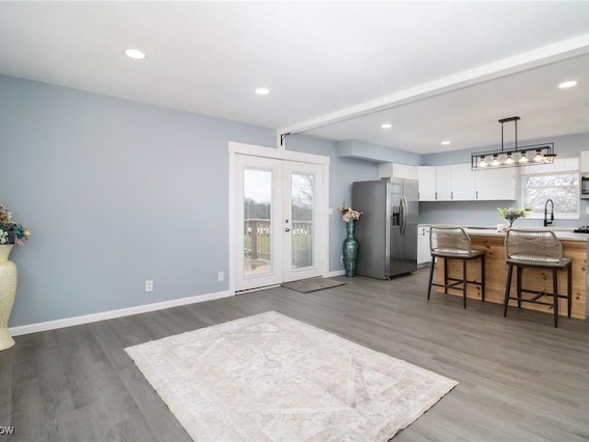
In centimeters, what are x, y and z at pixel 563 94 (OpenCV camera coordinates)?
(300, -141, 377)

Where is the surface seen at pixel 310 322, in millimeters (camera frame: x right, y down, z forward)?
(175, 1113, 3670)

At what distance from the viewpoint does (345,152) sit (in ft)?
20.0

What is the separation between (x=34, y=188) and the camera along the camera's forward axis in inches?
130

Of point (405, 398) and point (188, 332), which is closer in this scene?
point (405, 398)

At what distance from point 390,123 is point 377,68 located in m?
2.06

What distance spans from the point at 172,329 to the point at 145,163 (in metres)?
1.97

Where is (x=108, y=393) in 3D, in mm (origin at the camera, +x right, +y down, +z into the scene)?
(-1248, 1157, 2207)

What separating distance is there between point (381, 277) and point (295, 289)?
5.72ft

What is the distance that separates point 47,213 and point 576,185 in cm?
796

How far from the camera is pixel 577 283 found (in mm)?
3856

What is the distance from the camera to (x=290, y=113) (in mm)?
4457

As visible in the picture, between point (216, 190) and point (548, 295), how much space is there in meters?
4.18

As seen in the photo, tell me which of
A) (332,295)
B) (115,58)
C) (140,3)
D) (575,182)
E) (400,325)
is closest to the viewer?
(140,3)

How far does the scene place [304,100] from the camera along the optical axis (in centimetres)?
394

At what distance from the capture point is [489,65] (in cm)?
298

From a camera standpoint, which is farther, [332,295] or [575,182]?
[575,182]

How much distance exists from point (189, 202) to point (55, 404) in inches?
105

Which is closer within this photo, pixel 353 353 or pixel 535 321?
pixel 353 353

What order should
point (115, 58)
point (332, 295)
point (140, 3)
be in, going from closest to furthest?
point (140, 3) < point (115, 58) < point (332, 295)

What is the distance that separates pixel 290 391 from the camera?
2.24 meters

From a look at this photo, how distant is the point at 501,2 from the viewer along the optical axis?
6.98 ft

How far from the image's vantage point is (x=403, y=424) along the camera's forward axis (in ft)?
6.27
